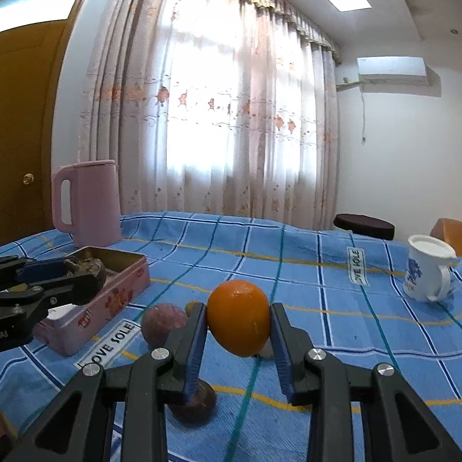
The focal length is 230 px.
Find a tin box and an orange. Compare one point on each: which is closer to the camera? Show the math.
Tin box: pixel (108, 295), depth ≈ 25.7 cm
Orange: pixel (238, 322), depth ≈ 10.7 cm
Comparison: 10.7 < 25.7
Answer: orange
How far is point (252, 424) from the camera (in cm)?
14.1
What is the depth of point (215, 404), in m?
0.160
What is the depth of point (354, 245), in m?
0.435
